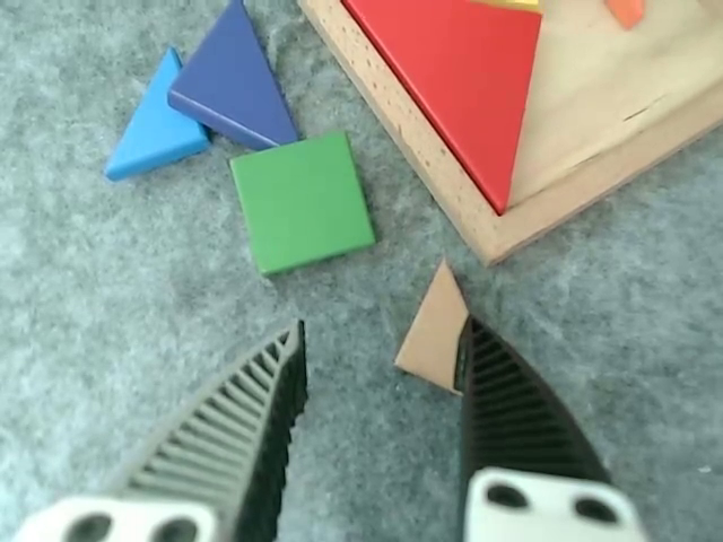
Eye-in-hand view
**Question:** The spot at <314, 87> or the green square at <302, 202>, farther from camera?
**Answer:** The spot at <314, 87> is deeper.

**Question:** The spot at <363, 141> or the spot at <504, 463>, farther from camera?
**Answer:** The spot at <363, 141> is deeper.

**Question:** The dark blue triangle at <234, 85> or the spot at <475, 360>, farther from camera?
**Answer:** The dark blue triangle at <234, 85> is deeper.

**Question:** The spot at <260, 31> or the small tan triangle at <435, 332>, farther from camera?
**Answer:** The spot at <260, 31> is deeper.

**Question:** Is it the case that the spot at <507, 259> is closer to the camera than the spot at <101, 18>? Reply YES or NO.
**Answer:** YES

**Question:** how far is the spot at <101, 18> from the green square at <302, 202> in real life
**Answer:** Roughly 9.9 cm in a straight line.

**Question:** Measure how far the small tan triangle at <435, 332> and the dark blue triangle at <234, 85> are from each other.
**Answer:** About 8.8 cm, straight-line.

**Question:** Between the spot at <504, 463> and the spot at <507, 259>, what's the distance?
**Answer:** The distance is about 6.7 cm.

